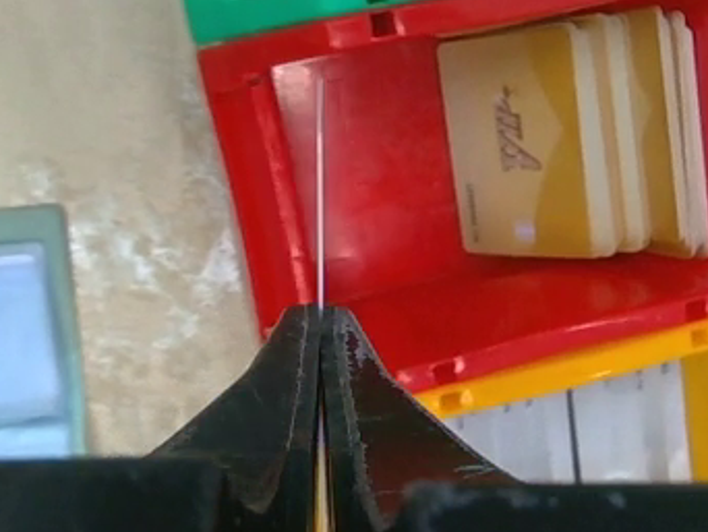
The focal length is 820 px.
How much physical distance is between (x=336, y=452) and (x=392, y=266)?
25.3 cm

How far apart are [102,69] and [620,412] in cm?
25.1

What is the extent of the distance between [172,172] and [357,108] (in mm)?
76

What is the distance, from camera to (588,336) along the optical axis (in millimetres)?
273

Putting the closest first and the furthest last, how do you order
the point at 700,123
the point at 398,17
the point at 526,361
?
1. the point at 398,17
2. the point at 526,361
3. the point at 700,123

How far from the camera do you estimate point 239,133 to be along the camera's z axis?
0.276m

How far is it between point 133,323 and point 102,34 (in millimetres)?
113

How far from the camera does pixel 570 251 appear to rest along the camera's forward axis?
1.022 ft

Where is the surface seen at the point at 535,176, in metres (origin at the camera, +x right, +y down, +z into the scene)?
(0.068, -0.034, 0.309)

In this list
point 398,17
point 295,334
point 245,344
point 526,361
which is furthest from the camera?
point 245,344

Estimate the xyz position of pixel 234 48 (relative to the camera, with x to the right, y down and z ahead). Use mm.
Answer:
(-39, -71, 261)

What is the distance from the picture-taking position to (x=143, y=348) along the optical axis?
329 millimetres

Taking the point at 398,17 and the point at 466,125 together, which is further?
the point at 466,125

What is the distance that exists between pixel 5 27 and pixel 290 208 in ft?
0.415

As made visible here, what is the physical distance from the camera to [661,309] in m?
0.277

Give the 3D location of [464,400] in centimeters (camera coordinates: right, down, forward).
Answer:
(3.6, 4.3, 26.8)

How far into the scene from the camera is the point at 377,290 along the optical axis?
0.336 m

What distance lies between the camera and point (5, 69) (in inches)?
11.56

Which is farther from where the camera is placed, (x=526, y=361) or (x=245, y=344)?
(x=245, y=344)

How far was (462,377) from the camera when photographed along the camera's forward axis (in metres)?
0.267

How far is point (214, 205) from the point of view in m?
0.320

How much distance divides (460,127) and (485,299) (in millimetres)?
68

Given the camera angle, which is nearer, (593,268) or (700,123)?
(700,123)
